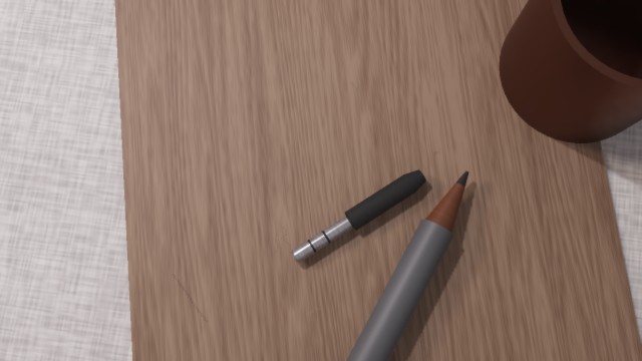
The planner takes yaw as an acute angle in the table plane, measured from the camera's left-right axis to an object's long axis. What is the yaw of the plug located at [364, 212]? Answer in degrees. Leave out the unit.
33
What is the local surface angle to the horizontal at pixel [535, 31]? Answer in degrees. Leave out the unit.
89
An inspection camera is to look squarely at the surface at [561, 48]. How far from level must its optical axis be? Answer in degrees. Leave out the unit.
0
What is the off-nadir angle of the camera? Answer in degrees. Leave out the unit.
12
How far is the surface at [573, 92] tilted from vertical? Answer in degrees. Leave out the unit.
1
